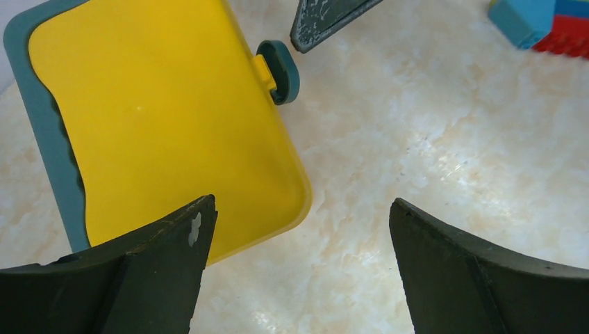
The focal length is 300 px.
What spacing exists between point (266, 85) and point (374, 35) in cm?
20.1

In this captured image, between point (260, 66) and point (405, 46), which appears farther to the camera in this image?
point (405, 46)

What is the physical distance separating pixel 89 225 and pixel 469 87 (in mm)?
364

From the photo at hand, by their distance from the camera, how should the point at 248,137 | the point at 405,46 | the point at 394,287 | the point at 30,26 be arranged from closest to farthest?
the point at 248,137
the point at 30,26
the point at 394,287
the point at 405,46

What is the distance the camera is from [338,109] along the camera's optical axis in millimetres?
334

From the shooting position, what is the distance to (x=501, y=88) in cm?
31.8

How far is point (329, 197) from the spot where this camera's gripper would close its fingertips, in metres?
0.18

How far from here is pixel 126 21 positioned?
0.20m

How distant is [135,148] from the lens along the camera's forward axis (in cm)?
18.6

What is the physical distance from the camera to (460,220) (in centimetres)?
30.7

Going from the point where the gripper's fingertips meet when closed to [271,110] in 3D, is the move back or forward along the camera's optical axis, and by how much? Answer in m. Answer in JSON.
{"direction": "forward", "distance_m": 0.034}

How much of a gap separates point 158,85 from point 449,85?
288 mm

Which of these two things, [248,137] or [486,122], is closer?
[248,137]

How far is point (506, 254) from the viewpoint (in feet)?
0.27

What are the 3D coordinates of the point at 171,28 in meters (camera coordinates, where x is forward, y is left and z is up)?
(0.192, 0.082, 0.089)

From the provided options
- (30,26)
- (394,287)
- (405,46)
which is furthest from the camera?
(405,46)

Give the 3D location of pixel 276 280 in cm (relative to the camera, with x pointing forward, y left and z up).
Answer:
(31.8, 2.5, -12.1)

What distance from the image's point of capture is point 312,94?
0.34 metres

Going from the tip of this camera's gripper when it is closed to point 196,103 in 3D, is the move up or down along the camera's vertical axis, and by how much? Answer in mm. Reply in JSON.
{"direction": "up", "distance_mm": 59}

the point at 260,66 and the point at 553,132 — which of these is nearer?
the point at 260,66

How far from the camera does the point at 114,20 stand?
0.647 feet

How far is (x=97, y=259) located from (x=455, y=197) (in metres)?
0.32

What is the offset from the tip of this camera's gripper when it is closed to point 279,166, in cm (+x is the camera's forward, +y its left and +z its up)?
(2.8, 1.2, 2.0)

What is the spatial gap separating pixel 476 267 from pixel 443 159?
266 mm

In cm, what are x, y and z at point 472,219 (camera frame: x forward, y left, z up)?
(30.6, -17.8, -5.4)

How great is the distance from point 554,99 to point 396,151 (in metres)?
0.17

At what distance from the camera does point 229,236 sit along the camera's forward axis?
175 millimetres
